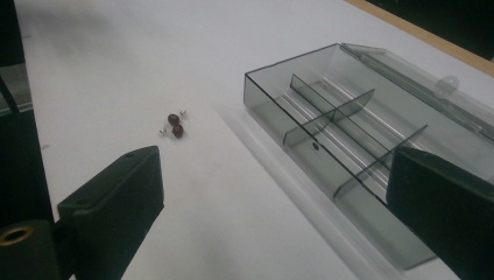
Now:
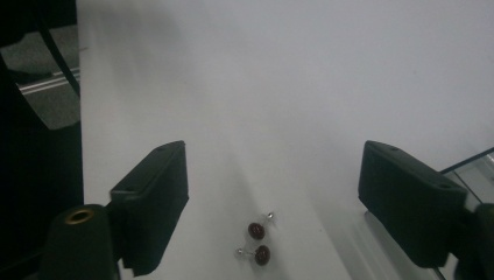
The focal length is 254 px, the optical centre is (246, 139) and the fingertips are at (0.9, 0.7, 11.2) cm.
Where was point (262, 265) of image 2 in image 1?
[179, 138]
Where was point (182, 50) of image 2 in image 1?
[115, 36]
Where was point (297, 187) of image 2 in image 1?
[202, 99]
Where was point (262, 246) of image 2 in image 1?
[177, 125]
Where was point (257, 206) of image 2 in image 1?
[174, 109]
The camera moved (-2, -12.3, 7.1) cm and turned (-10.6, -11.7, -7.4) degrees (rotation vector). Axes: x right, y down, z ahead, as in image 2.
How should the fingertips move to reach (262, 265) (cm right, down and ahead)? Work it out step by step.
In image 1: (179, 138)
Lens distortion: small
Without the rotation = (179, 138) rotated by (10.6, 11.7, 7.4) degrees = (235, 86)
Disparity in y = 86 - 265 = -179 px
Pixels from centre = 86 - 139 = -53 px
Depth = (focal length * move down - pixels from centre * move ahead) / disparity = (254 * (-12.3) - (-53) * 7.1) / (-179) = (-3124.2 - (-376.3)) / (-179) = -2747.9 / (-179) = 15.4 cm
Right of the camera = (x - centre x) * depth / focal length = (262 - 246) * 15.4 / 254 = 1.0 cm
Down from the camera = (y - centre y) * depth / focal length = (265 - 139) * 15.4 / 254 = 7.6 cm
Offset = (right, down, depth) - fingertips = (1.0, 7.6, 15.4) - (0.9, 0.7, 11.2) = (0.1, 6.9, 4.2) cm
Is that point where the fingertips would close? no
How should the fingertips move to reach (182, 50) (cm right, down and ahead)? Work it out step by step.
In image 1: (115, 36)
Lens distortion: small
Without the rotation = (115, 36) rotated by (10.6, 11.7, 7.4) degrees = (183, -27)
Disparity in y = -27 - 50 = -77 px
Pixels from centre = -27 - 139 = -166 px
Depth = (focal length * move down - pixels from centre * move ahead) / disparity = (254 * (-12.3) - (-166) * 7.1) / (-77) = (-3124.2 - (-1178.6)) / (-77) = -1945.6 / (-77) = 25.3 cm
Right of the camera = (x - centre x) * depth / focal length = (182 - 246) * 25.3 / 254 = -6.4 cm
Down from the camera = (y - centre y) * depth / focal length = (50 - 139) * 25.3 / 254 = -8.9 cm
Offset = (right, down, depth) - fingertips = (-6.4, -8.9, 25.3) - (0.9, 0.7, 11.2) = (-7.3, -9.6, 14.1) cm
Is that point where the fingertips would close? no
